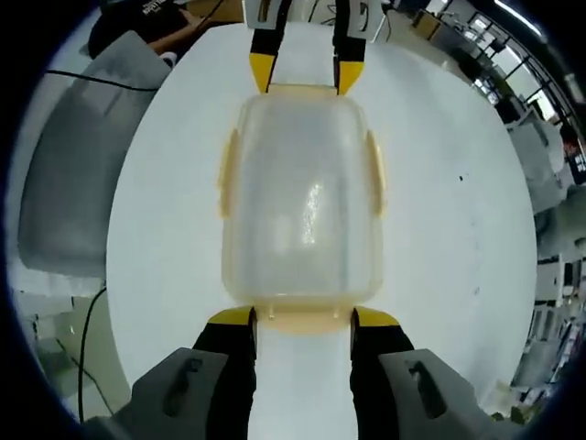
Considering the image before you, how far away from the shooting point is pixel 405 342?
6.5 centimetres

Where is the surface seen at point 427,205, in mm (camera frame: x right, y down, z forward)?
(190, -26, 245)

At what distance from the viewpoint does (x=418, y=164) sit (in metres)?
0.258

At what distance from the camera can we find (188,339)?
179 mm

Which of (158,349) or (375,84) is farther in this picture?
(375,84)

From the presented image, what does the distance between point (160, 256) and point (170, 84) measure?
0.330m

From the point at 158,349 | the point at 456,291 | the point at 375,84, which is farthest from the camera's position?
the point at 375,84

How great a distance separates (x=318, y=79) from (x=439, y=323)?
0.452m

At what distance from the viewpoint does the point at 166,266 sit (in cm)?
19.3

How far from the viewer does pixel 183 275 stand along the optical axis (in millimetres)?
194

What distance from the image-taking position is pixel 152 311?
178 mm

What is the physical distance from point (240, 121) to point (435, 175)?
317 millimetres

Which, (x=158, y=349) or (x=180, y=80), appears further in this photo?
(x=180, y=80)

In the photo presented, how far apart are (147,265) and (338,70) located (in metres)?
0.300

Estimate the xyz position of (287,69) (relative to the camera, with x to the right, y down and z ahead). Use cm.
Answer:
(-2.4, -28.0, 27.1)

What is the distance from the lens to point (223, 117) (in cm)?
23.8

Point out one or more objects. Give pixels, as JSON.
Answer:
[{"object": "container", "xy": [302, 197]}]

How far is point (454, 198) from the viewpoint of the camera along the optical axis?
0.844 feet
